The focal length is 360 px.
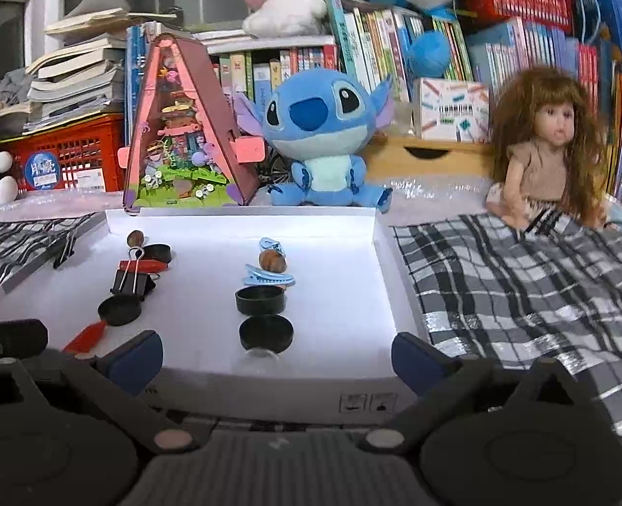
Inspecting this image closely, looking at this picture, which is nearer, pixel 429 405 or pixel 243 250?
pixel 429 405

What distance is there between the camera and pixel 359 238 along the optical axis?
359 millimetres

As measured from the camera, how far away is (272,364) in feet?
0.663

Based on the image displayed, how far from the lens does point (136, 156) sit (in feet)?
1.465

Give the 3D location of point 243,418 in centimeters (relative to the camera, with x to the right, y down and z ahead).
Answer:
(-3.2, 8.1, 16.3)

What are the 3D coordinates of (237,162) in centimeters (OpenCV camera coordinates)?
(-9.7, -12.2, 47.1)

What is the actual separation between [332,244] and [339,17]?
0.396m

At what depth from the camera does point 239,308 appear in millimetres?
245

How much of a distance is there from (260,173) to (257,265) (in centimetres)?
29.2

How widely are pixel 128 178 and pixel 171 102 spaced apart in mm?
124

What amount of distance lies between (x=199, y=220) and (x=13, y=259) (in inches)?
8.87

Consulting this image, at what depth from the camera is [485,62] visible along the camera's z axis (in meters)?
0.484

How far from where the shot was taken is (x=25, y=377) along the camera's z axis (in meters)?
0.060

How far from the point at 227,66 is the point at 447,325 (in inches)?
20.04

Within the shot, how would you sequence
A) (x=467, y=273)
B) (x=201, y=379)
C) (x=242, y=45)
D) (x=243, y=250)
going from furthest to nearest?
(x=242, y=45) → (x=243, y=250) → (x=467, y=273) → (x=201, y=379)

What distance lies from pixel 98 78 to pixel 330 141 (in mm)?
396

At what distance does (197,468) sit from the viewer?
47 mm

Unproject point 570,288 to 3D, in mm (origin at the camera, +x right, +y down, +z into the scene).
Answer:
(236, 33, 266)

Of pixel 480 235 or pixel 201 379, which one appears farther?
pixel 480 235

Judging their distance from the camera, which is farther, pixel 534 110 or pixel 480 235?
pixel 534 110

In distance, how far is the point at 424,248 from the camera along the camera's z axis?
1.101 ft

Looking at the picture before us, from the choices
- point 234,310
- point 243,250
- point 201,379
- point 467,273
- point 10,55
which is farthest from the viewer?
point 10,55

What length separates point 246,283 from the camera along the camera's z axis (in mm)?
273
